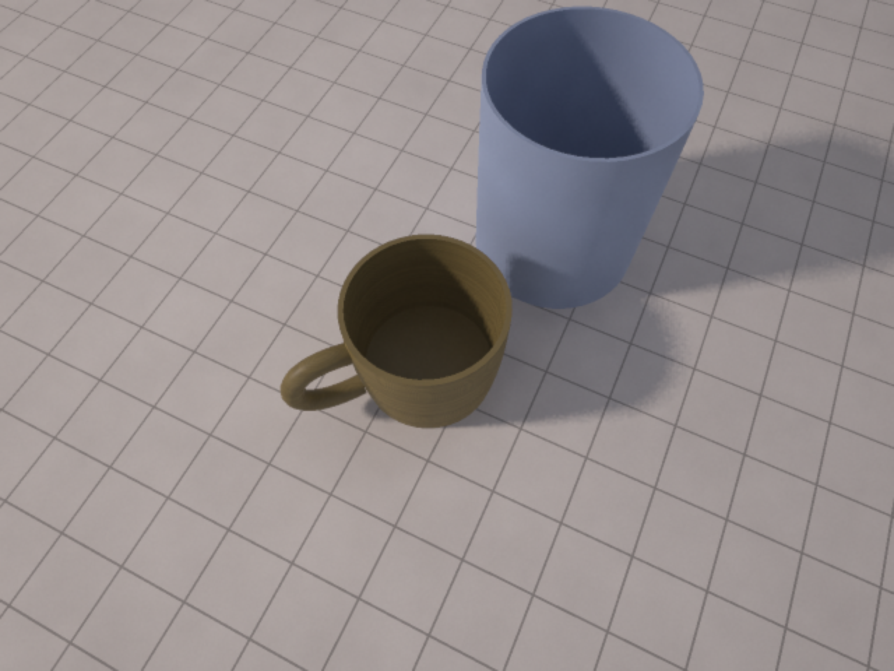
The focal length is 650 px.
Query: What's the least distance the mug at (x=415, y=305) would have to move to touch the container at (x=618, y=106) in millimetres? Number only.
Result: 22
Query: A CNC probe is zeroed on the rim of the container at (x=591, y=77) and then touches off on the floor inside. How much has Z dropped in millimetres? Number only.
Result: 109
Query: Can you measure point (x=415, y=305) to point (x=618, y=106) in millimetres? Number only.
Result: 141
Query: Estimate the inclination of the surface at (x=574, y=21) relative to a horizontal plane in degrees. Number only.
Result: 90
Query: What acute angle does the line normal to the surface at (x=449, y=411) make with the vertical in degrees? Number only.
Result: 85
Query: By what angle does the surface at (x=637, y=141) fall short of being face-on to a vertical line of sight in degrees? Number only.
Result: 89
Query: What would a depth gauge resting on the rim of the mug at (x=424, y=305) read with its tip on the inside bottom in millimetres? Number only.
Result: 54
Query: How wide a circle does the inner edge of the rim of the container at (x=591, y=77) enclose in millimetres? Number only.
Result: 86
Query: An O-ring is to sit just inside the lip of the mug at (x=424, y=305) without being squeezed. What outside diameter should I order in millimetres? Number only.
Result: 69
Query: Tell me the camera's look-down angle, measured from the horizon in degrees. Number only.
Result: 62
